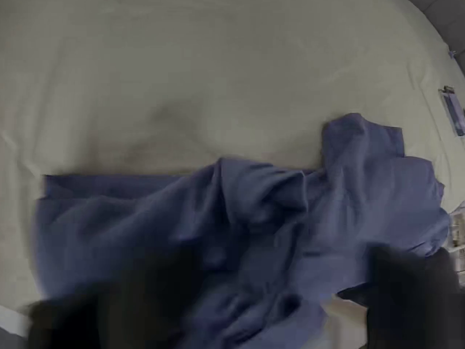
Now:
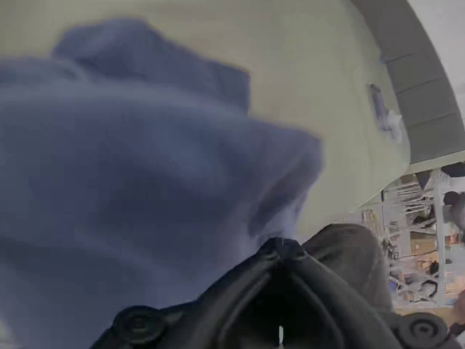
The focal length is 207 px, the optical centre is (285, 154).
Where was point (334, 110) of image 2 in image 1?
[406, 129]
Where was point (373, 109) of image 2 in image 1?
[448, 114]
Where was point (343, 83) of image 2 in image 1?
[413, 95]
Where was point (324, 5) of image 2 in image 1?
[378, 14]
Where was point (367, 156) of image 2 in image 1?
[445, 169]
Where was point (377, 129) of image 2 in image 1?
[455, 136]
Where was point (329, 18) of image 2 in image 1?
[386, 27]
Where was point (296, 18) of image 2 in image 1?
[352, 41]
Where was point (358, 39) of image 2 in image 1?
[421, 38]
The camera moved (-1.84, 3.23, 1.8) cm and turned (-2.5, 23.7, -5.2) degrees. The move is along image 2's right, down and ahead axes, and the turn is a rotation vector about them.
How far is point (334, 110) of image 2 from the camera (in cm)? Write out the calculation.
Same point in image 1: (406, 129)
Lens distortion: too large to triangulate
Estimated depth ≈ 33.9 cm
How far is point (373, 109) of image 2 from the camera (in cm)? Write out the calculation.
Same point in image 1: (448, 114)
Lens distortion: too large to triangulate
Estimated depth ≈ 56.4 cm
